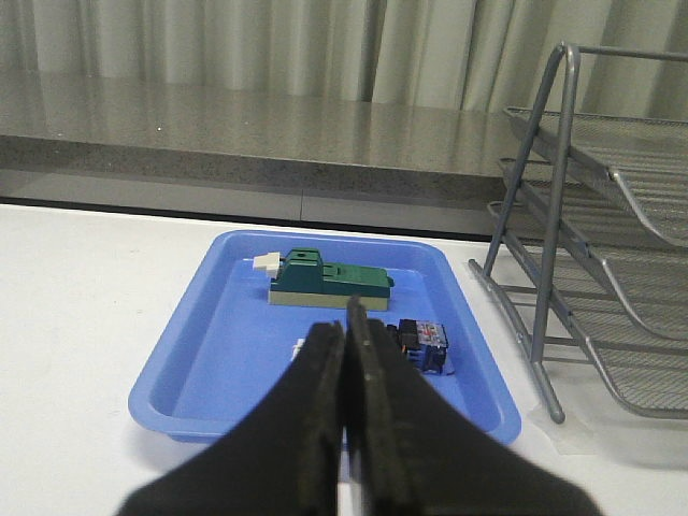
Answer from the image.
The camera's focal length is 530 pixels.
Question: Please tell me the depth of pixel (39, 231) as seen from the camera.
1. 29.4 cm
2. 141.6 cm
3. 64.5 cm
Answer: 3

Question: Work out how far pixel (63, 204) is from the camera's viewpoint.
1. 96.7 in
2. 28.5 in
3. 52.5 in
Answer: 2

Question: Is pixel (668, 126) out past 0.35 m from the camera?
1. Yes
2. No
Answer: 1

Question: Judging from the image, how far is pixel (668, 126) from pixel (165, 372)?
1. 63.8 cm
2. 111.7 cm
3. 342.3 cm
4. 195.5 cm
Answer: 1

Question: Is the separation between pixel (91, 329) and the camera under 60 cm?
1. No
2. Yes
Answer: 2

